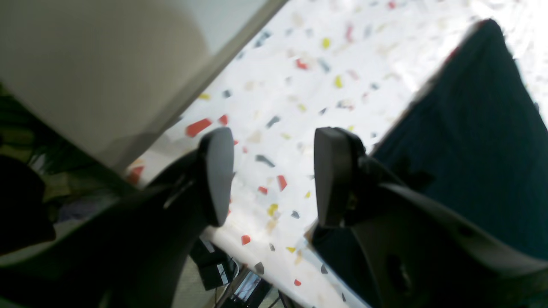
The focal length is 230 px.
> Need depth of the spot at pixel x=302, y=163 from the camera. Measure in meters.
0.217
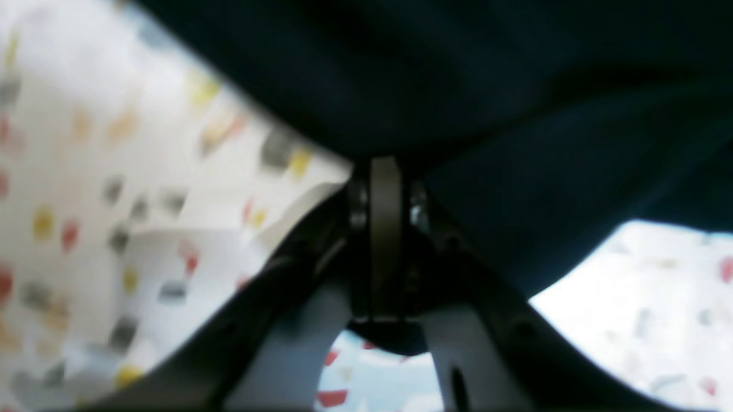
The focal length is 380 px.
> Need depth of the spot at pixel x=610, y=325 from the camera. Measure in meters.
0.167
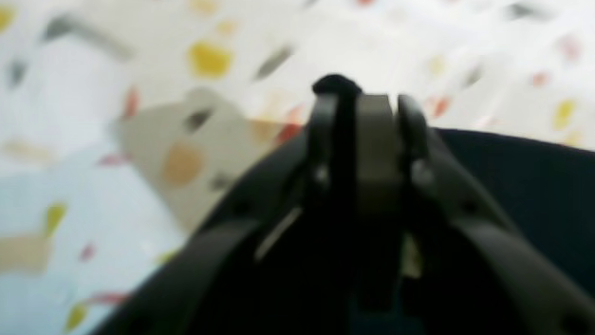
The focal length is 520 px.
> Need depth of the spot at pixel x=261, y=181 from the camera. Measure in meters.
0.097
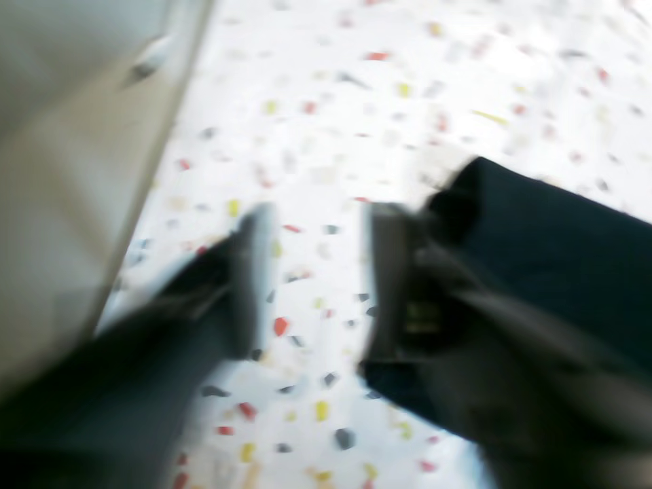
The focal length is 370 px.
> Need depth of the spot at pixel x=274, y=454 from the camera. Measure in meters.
0.239
